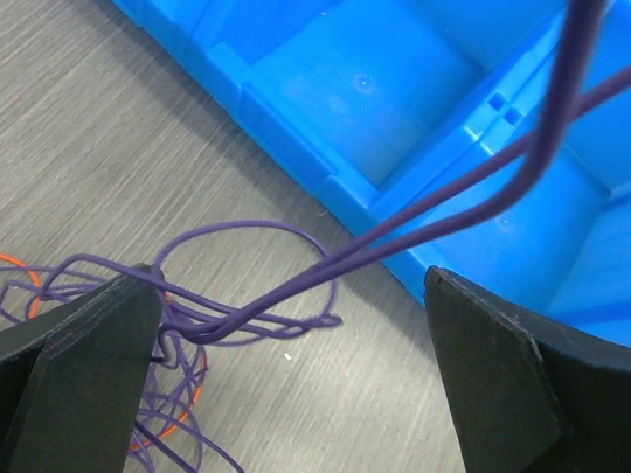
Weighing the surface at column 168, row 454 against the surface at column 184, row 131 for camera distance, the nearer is the surface at column 168, row 454.
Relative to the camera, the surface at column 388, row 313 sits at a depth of 303 mm.
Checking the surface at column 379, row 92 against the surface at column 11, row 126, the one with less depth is the surface at column 11, row 126.
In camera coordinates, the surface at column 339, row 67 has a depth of 349 mm.
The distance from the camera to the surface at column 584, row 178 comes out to 397 mm.
